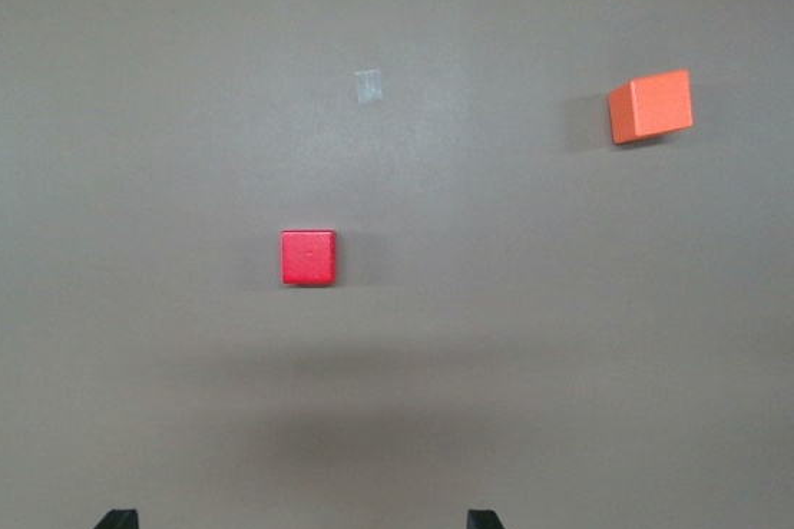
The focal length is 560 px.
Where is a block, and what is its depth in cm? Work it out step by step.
Pixel: (652, 105)
Edges: (645, 76), (656, 135)
Span in pixels = sqrt((656 - 645)^2 + (135 - 76)^2) = 60 px
Real span: about 5.3 cm
Depth = focal length * real span / span in pixels = 560 * 5.3 / 60 = 49.5 cm
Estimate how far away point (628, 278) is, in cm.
55.3
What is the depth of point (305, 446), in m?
0.596
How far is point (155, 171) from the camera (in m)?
0.560
